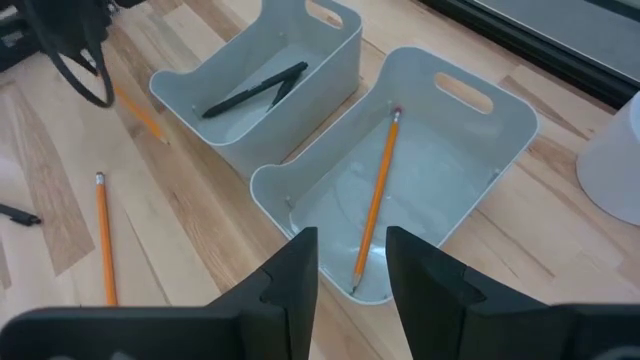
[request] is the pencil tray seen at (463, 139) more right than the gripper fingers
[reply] Yes.
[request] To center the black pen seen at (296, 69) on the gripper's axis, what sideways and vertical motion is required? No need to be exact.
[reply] Move 4 centimetres left and 5 centimetres up.
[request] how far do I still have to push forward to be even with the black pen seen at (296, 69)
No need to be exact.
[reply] 31 centimetres or so.
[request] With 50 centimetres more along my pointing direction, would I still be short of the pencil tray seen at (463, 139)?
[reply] No.
